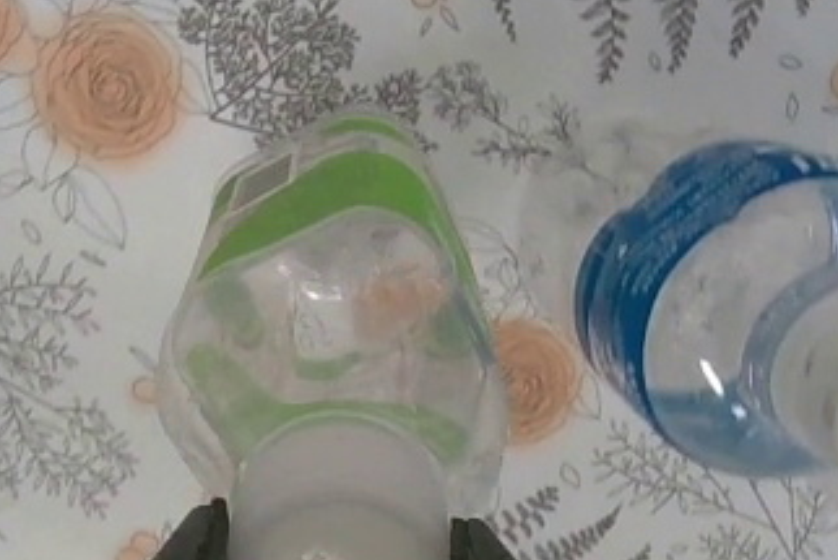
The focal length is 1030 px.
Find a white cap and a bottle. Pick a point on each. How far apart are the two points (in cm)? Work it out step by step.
White cap: at (339, 548), depth ≈ 14.3 cm
Bottle: at (329, 365), depth ≈ 16.8 cm
Difference across the image ≈ 2.6 cm
Depth difference = 16.8 - 14.3 = 2.5 cm
Straight-line distance = √(difference across the image² + depth difference²) = √(2.6² + 2.5²) = 3.6 cm
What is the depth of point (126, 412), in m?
0.316
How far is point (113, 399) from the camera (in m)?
0.314
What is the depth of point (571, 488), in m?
0.329
